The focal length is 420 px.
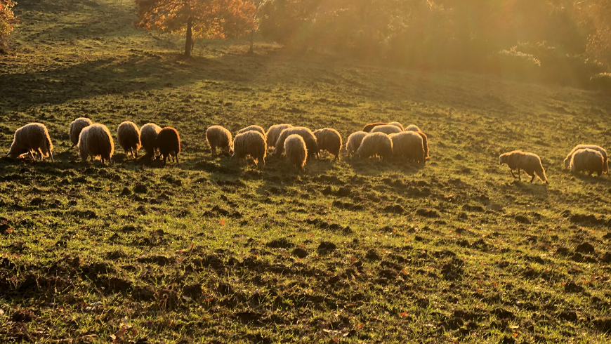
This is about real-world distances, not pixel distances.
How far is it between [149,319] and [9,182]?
23.7ft

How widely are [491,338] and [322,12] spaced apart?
4655 cm

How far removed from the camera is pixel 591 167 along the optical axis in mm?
16969

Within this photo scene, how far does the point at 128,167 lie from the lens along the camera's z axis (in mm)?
13211

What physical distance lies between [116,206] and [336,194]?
20.0ft

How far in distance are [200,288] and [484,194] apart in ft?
34.4

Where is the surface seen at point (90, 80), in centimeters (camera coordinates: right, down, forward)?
(-1335, -570, 2619)

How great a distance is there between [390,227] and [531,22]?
6287 centimetres

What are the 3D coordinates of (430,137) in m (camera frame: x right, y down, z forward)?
(6.53, -1.78, 22.05)

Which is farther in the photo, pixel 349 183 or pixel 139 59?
pixel 139 59

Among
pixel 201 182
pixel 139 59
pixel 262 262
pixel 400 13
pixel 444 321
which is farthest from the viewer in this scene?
pixel 400 13

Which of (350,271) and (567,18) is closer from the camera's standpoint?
(350,271)

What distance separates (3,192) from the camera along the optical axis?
31.9 ft

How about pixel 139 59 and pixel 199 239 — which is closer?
pixel 199 239

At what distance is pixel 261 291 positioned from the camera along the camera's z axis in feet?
22.0

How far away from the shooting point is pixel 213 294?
6.54 meters

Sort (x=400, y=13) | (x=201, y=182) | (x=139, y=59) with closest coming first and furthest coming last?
(x=201, y=182) → (x=139, y=59) → (x=400, y=13)

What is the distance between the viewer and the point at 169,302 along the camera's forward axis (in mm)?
6211

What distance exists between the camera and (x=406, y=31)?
48.3m

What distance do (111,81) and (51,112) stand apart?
7959 millimetres

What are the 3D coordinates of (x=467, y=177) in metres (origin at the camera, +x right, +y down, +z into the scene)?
(6.05, 0.22, 15.73)

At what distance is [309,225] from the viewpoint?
32.7 ft

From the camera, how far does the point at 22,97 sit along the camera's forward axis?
21141mm
